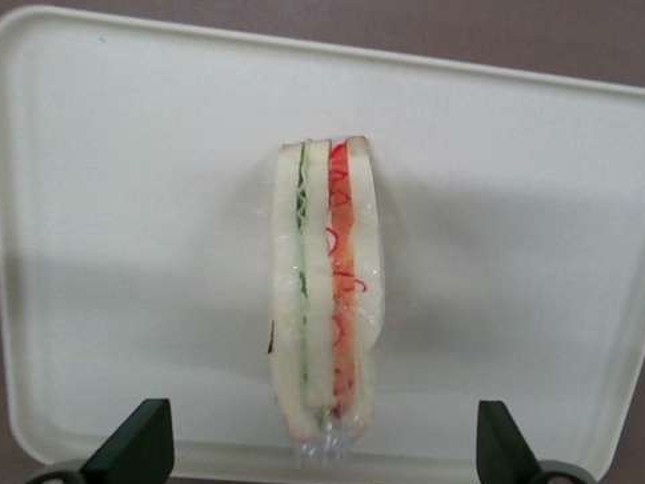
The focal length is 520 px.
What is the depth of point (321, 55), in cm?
26.6
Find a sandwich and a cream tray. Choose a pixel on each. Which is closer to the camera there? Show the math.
Sandwich: at (327, 288), depth ≈ 23.4 cm
Cream tray: at (111, 182), depth ≈ 27.9 cm
Compare the depths: 23.4 < 27.9
Closer to the camera: sandwich
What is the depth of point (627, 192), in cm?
29.6
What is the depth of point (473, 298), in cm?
31.0
